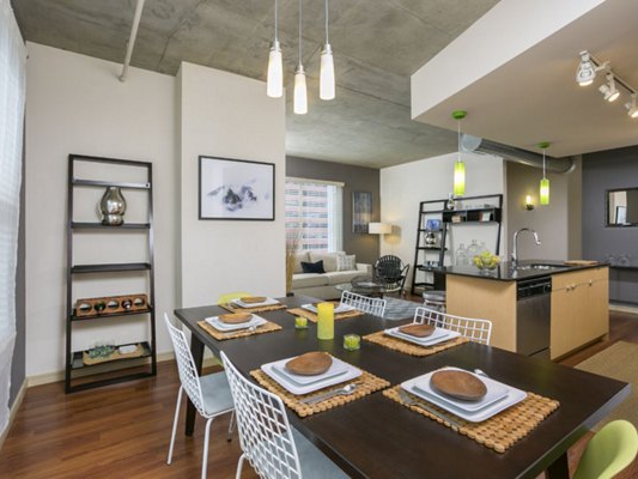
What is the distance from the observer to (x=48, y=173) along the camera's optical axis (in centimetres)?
297

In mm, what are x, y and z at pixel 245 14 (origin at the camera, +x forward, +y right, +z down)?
(2505, -517, -1598)

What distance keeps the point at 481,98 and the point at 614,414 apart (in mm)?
2505

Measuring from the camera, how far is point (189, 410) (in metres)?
2.15

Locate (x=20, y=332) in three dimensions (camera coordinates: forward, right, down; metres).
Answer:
(2.69, -2.24, 0.70)

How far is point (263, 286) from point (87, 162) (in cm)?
192

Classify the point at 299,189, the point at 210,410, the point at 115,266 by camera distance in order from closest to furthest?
1. the point at 210,410
2. the point at 115,266
3. the point at 299,189

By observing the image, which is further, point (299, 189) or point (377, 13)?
point (299, 189)

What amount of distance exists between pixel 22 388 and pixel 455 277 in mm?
3681

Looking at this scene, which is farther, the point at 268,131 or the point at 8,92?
the point at 268,131

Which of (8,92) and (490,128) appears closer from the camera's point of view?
(8,92)

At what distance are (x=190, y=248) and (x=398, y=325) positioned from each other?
2131 mm

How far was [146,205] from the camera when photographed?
11.0ft

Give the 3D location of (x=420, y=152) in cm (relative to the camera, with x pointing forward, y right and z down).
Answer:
(650, 191, -162)

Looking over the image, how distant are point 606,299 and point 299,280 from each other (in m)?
4.14

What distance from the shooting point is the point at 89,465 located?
194 centimetres

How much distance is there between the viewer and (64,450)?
2.06 metres

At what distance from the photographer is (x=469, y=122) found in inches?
133

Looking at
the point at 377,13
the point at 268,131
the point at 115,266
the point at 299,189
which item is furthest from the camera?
the point at 299,189

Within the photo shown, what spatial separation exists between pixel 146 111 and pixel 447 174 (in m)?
5.24

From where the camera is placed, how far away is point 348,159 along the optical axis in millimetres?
7158

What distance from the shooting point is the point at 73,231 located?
3071 mm

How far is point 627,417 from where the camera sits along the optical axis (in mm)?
2324
